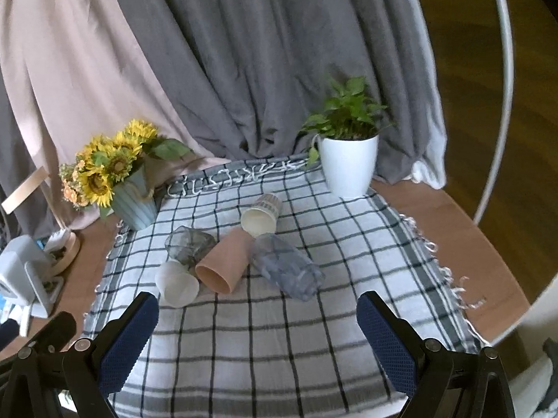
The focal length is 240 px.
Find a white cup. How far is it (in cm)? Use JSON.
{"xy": [258, 218], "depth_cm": 47.0}
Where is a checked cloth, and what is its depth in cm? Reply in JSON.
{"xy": [250, 358], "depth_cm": 31.3}
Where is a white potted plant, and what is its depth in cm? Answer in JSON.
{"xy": [348, 128], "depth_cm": 47.2}
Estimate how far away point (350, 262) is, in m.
0.406
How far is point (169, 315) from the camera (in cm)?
39.2
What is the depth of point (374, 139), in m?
0.442
